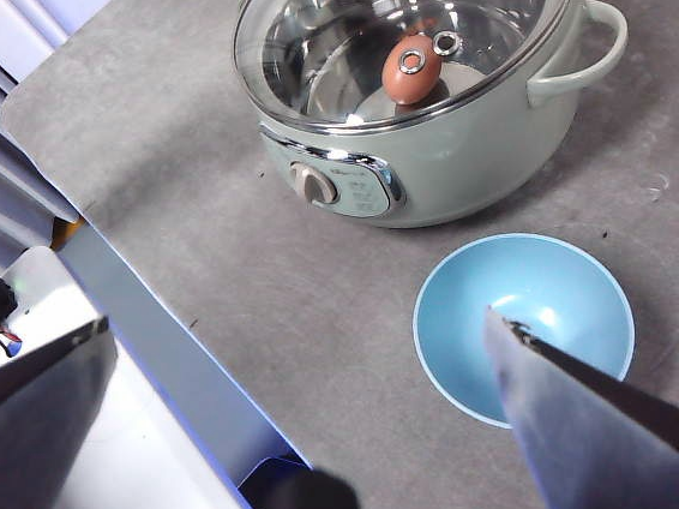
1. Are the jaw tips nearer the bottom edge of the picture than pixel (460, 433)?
no
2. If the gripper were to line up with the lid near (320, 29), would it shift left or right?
right
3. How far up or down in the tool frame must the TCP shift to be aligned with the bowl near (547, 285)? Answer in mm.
down by 91 millimeters
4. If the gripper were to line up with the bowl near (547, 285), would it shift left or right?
right
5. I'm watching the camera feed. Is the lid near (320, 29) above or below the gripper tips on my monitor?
above
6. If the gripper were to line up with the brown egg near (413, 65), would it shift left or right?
right
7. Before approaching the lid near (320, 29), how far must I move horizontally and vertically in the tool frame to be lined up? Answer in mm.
right by 15 millimeters, up by 62 millimeters
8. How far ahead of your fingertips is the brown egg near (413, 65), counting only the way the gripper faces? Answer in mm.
~304 millimeters
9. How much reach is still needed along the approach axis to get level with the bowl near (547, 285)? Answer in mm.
~200 millimeters
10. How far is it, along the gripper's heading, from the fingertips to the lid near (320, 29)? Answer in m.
~0.380 meters
